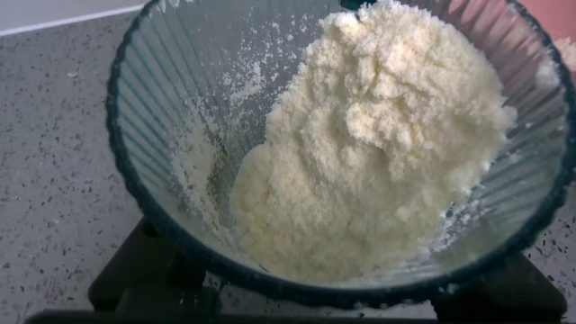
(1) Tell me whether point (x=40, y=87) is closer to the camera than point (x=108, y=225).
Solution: No.
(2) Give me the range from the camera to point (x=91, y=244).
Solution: 6.6 inches.
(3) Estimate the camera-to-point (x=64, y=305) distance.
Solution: 6.1 inches.
